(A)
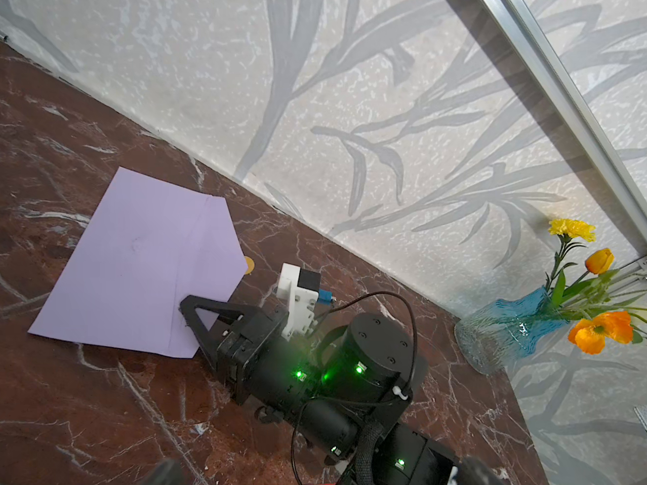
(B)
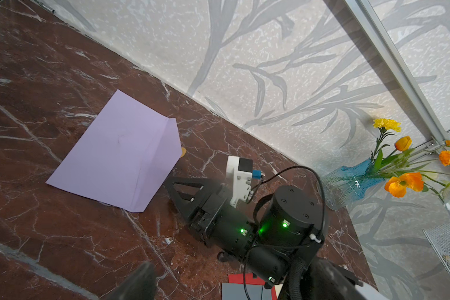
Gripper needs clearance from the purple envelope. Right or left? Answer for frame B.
right

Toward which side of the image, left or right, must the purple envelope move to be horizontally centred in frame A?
right

